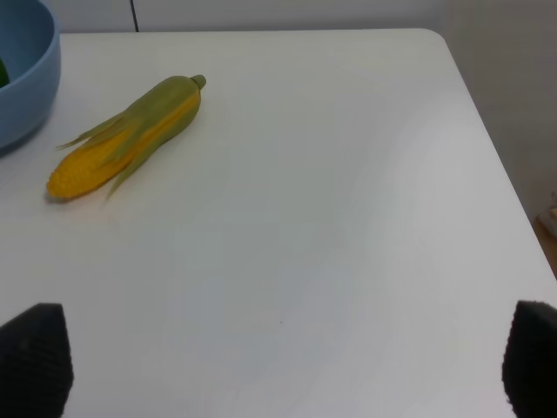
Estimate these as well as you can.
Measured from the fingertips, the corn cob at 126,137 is 0.388 meters away.
